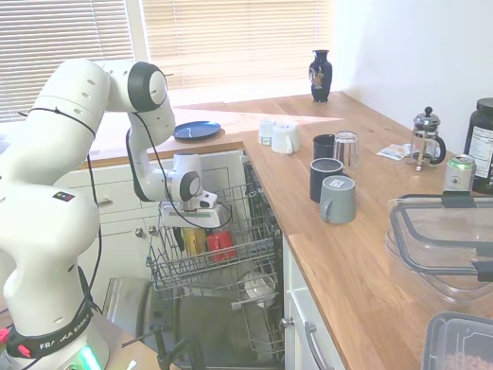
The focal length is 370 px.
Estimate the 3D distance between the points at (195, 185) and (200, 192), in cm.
8.6
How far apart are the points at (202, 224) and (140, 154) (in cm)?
33.7
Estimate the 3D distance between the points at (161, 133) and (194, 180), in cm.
22.2
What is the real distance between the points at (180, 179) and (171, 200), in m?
0.073
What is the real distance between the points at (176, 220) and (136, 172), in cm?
25.2
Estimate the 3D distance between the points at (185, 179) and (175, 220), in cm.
22.5
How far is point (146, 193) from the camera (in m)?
1.066
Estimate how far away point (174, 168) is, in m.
1.083
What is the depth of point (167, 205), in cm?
120.5
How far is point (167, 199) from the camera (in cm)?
107.2
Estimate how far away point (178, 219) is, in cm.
121.3
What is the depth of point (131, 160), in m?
1.009
